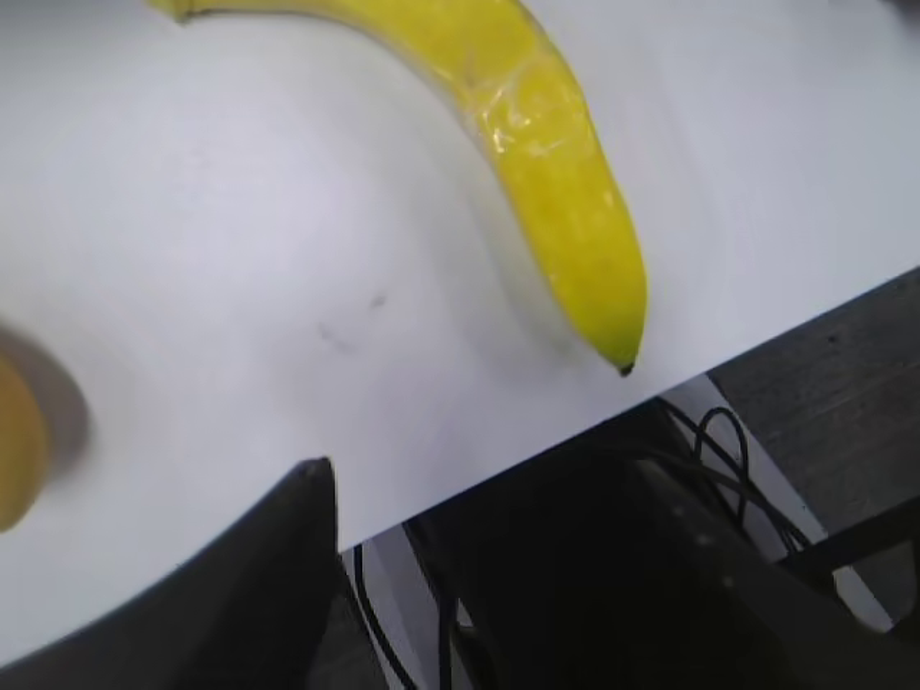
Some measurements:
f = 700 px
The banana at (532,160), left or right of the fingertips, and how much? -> right: 0.017 m
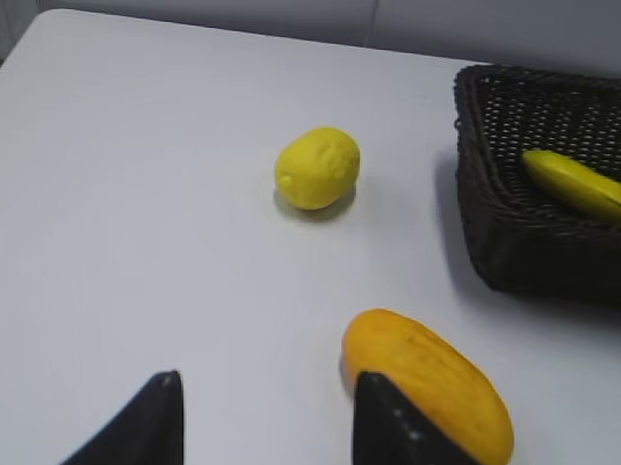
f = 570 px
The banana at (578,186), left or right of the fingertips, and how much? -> right: 0.253 m
